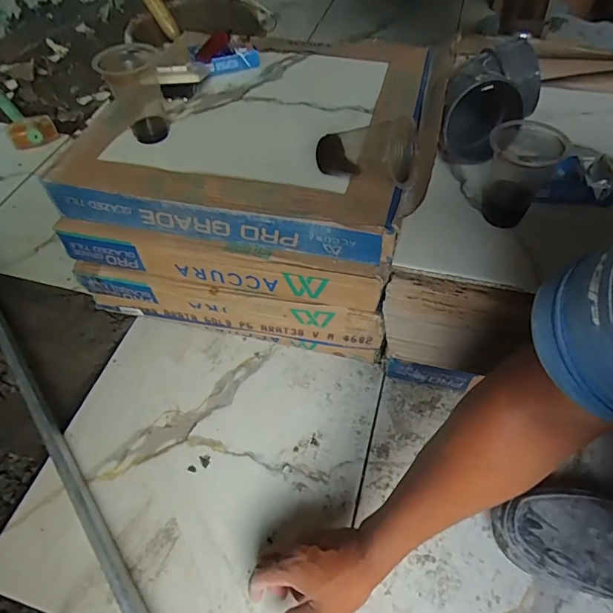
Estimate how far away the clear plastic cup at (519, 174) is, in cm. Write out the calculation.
Opposite edges: (550, 125), (484, 219)
Real span ≈ 11.9 cm
Apparent span = sqrt((550 - 484)^2 + (219 - 125)^2) = 115 px
Focal length ≈ 450 px
Distance = focal length * real span / apparent span = 450 * 11.9 / 115 = 46.6 cm
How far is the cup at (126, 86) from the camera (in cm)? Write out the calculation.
Opposite edges: (110, 47), (165, 138)
Real span ≈ 12.8 cm
Apparent span = sqrt((165 - 110)^2 + (138 - 47)^2) = 106 px
Distance = focal length * real span / apparent span = 450 * 12.8 / 106 = 54.3 cm
